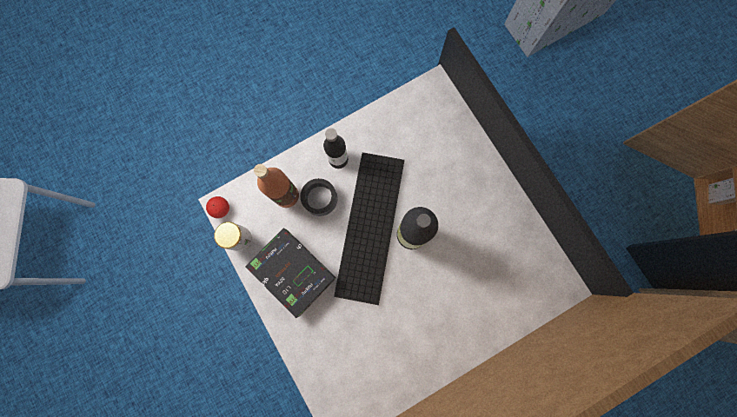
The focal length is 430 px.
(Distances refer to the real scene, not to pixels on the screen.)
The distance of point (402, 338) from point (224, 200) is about 2 ft.
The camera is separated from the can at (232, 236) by 4 ft.
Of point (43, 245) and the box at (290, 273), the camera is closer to the box at (290, 273).
